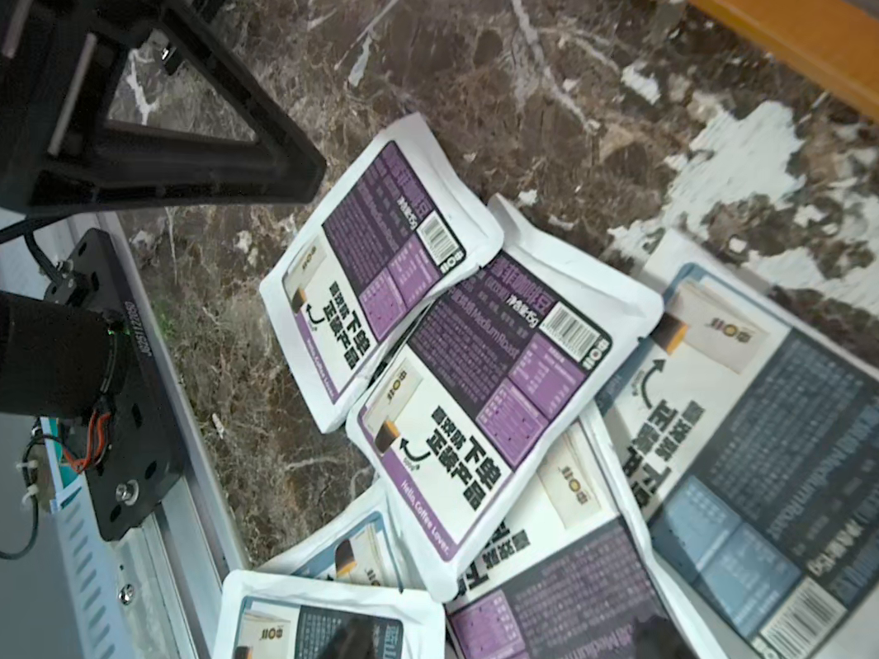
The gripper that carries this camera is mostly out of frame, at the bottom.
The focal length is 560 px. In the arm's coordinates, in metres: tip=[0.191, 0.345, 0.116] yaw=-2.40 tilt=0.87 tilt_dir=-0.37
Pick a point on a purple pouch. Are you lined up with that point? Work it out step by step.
Purple pouch: pixel (551, 643)
Where the gripper would land if lowered vertically: (636, 589)
Offset right in the image ≈ -0.030 m
Offset up in the image ≈ -0.018 m
Image right, in the arm's axes = (cos(yaw), sin(yaw)) = (cos(-2.40), sin(-2.40)) = (-0.737, -0.675)
Image up, in the arm's axes = (-sin(yaw), cos(yaw)) = (0.675, -0.737)
Move = offset right × image right + offset up × image up = -0.030 × (-0.737, -0.675) + (-0.018) × (0.675, -0.737) = (0.010, 0.034) m
New position = tip + move = (0.191, 0.345) + (0.010, 0.034) = (0.201, 0.379) m
Length of the move = √(0.010² + 0.034²) = 0.035 m
Lined up (within 0.02 m)? 0.035 ≥ 0.02, so no
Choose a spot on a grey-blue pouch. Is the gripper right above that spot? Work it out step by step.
Grey-blue pouch: pixel (809, 470)
Where the gripper would land if lowered vertically: (636, 589)
Offset right in the image ≈ 0.052 m
Offset up in the image ≈ 0.033 m
Image right, in the arm's axes = (cos(yaw), sin(yaw)) = (cos(-2.40), sin(-2.40)) = (-0.737, -0.675)
Image up, in the arm's axes = (-sin(yaw), cos(yaw)) = (0.675, -0.737)
Move = offset right × image right + offset up × image up = 0.052 × (-0.737, -0.675) + 0.033 × (0.675, -0.737) = (-0.016, -0.059) m
New position = tip + move = (0.191, 0.345) + (-0.016, -0.059) = (0.175, 0.286) m
Length of the move = √((-0.016)² + (-0.059)²) = 0.061 m
Lined up (within 0.02 m)? 0.061 ≥ 0.02, so no
